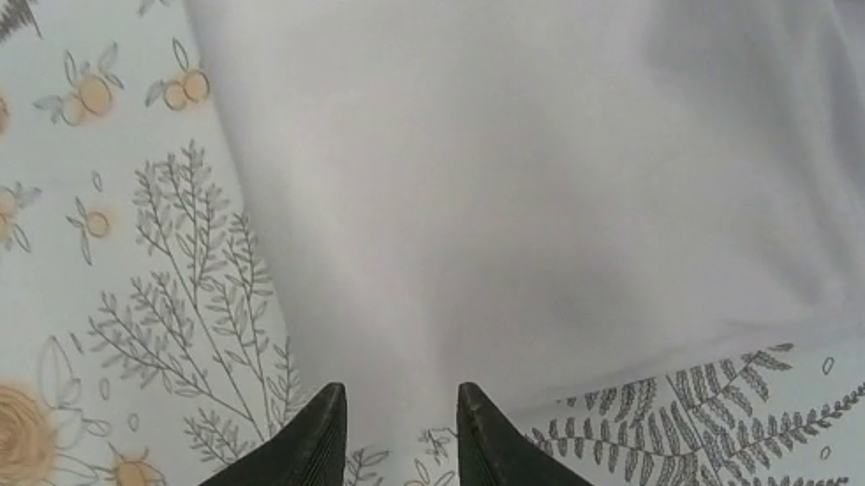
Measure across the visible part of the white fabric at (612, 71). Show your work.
True span ≈ 17.5 cm
Endpoints: (242, 171), (832, 12)
Span in the image = √((832 − 242)² + (171 − 12)²) = 611 px
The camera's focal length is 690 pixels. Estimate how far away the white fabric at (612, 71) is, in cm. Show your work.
Distance from the camera = focal length × true span / span in the image = 690 × 17.5 / 611 = 19.8 cm
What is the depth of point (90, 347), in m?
0.241
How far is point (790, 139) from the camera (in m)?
0.191
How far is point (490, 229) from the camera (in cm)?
21.0
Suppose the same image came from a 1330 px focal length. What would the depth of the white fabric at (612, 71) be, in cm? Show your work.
Distance from the camera = focal length × true span / span in the image = 1330 × 17.5 / 611 = 38.1 cm
